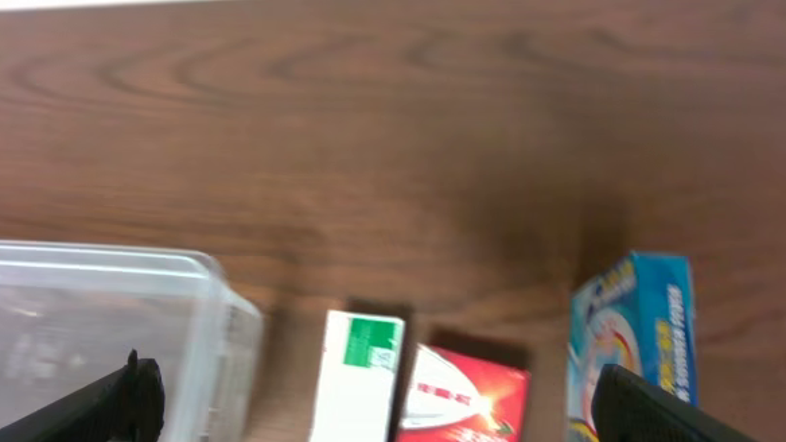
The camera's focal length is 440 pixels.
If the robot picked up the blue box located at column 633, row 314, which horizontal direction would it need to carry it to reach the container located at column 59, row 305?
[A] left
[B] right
A
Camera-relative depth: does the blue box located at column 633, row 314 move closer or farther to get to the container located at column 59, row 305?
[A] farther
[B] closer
A
